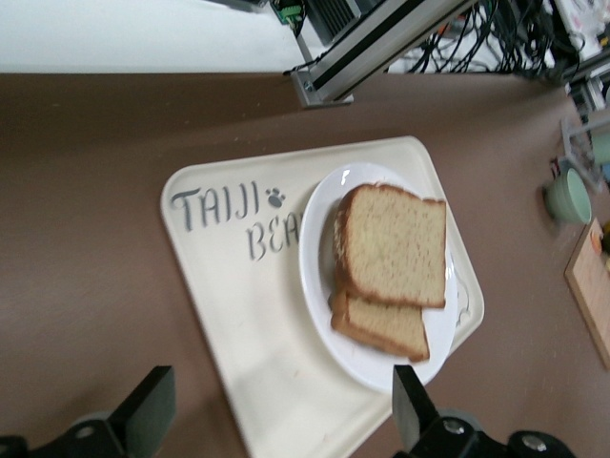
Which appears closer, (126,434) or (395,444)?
(126,434)

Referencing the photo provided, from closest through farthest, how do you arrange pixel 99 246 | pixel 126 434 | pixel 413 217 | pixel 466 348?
pixel 126 434
pixel 99 246
pixel 413 217
pixel 466 348

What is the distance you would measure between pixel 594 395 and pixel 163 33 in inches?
35.79

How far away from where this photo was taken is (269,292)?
312 mm

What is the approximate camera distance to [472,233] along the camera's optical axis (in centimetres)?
55.8

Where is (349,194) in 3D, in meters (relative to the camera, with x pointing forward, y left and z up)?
(0.323, -0.036, 0.034)

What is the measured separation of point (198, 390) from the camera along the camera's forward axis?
0.839ft

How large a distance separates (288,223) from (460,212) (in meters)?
0.326

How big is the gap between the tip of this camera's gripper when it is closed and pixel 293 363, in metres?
0.151

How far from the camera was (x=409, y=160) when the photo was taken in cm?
49.5

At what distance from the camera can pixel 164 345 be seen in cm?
24.9

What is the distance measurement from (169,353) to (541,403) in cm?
58.0

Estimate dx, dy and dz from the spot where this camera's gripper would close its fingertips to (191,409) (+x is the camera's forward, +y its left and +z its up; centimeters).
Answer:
(8.5, 6.9, -5.8)

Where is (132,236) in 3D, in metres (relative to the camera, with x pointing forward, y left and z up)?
(0.254, 0.122, -0.002)

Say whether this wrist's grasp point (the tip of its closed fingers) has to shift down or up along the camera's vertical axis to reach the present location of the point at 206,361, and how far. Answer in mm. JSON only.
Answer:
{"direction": "down", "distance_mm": 29}

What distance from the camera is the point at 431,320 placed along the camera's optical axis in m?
0.420

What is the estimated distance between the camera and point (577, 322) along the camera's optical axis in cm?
74.2

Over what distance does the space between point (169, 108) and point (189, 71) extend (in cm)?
5.0

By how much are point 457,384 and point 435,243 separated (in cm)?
19.0

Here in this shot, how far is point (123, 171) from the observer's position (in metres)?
0.262

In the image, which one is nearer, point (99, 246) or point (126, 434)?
point (126, 434)

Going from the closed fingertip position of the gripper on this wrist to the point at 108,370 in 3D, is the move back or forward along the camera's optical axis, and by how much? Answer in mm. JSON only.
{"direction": "forward", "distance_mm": 61}

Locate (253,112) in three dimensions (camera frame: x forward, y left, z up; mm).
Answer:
(352, 53, 116)

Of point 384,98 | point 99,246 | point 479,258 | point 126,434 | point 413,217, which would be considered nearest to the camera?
point 126,434

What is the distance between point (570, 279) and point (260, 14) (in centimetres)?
78.1

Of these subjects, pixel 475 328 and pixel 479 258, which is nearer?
pixel 475 328

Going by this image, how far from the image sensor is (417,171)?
1.650 feet
